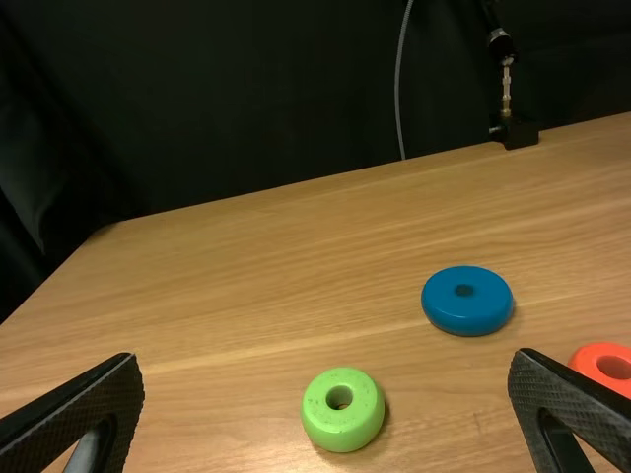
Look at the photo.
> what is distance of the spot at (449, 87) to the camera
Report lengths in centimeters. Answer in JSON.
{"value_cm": 63.6}
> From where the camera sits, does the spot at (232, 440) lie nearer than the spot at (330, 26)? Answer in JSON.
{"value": true}
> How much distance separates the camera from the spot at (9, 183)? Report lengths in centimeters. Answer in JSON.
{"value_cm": 50.2}
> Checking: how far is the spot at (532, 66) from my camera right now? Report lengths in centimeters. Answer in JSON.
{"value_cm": 63.2}
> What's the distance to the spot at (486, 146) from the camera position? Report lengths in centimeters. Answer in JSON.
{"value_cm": 57.7}
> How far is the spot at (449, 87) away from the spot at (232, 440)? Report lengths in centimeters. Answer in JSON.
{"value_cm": 60.7}
